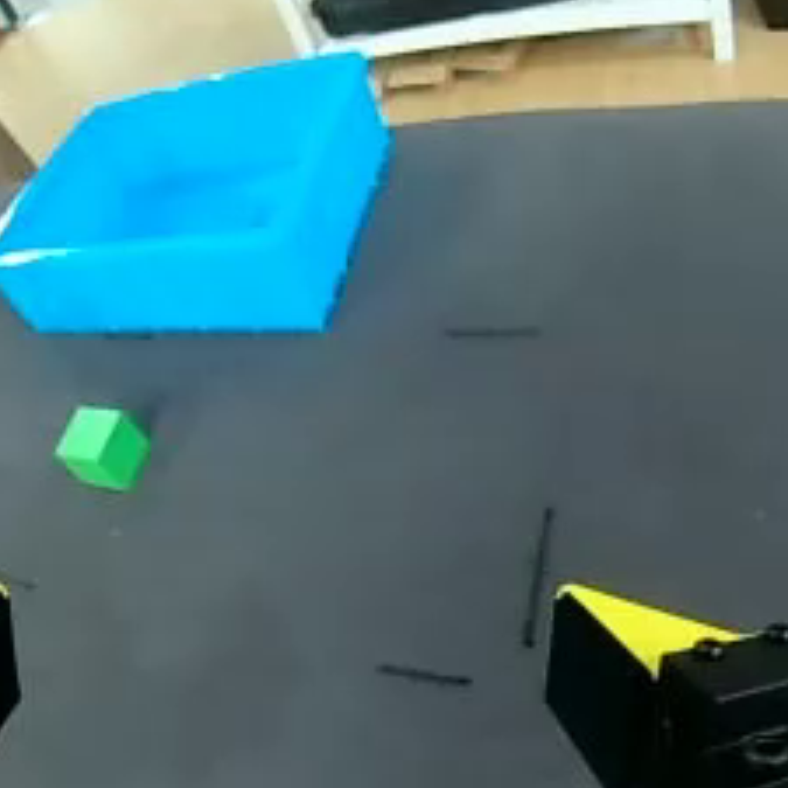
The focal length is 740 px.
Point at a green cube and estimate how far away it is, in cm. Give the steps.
Location: (96, 446)
Opposite edges: (65, 430), (145, 465)
Apparent span = √((145 - 65)² + (465 - 430)²) = 87 px
Actual span ≈ 4.5 cm
Depth = focal length · actual span / apparent span = 740 · 4.5 / 87 = 38.3 cm
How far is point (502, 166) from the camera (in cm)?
42.1
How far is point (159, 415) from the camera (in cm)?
39.6
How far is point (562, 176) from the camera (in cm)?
39.7
